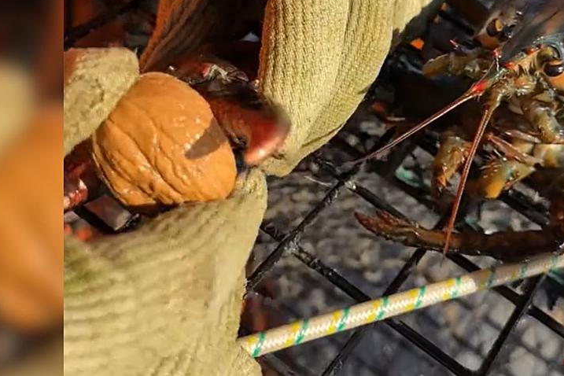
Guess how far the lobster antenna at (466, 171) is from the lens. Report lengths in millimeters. 439 mm
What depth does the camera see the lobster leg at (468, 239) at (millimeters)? 443 mm
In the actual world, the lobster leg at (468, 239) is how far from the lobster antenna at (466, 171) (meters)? 0.025 m
